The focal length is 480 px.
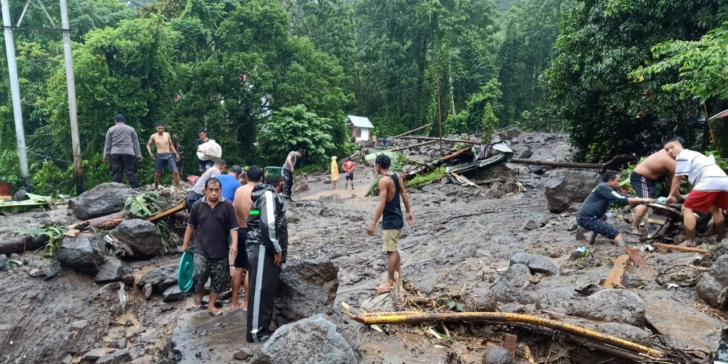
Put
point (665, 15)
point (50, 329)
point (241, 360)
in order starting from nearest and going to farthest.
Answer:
point (241, 360) → point (50, 329) → point (665, 15)

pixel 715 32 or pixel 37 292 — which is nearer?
pixel 37 292

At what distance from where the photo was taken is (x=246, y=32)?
24938mm

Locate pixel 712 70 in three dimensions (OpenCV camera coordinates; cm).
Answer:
(607, -195, 833)

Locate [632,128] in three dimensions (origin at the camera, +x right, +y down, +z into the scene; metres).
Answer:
(8.31, -1.65, 14.81)

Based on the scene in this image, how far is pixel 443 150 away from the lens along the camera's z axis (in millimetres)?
24844

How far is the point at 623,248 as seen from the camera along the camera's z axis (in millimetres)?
6934

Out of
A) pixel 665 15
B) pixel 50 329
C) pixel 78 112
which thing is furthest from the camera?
pixel 78 112

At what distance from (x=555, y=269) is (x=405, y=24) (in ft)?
132

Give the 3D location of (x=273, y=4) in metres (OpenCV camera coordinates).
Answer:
(-4.89, -9.63, 25.92)

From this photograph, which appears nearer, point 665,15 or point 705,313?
point 705,313

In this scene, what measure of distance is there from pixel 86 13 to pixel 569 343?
32.1 metres

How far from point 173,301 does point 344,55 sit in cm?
3417

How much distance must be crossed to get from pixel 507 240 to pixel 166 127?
57.9ft

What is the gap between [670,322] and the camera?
4.73 meters

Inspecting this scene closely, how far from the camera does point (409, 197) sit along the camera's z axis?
55.3 feet

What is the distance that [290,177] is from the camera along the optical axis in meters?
15.6

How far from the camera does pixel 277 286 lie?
5.17 meters

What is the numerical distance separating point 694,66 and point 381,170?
6.82m

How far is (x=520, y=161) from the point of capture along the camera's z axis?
17703 mm

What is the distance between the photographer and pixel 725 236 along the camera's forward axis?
267 inches

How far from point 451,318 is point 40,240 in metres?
6.99

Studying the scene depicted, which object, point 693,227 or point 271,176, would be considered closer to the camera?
point 271,176
